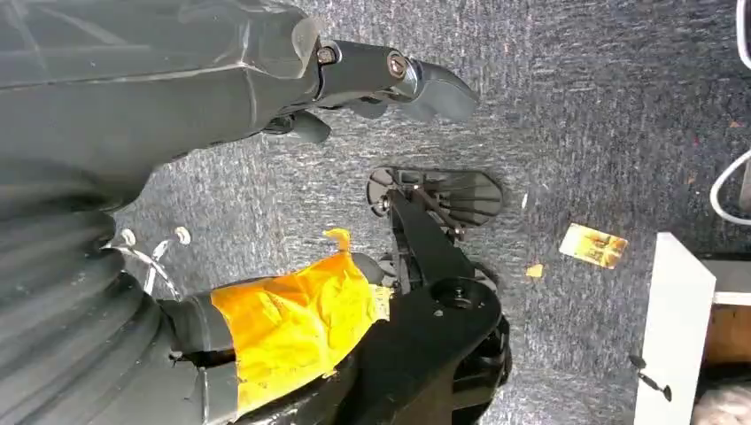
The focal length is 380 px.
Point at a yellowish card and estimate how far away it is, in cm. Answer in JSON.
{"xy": [590, 245], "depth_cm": 60.6}
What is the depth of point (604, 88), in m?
0.533
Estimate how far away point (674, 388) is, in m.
0.519
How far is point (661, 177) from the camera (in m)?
0.541
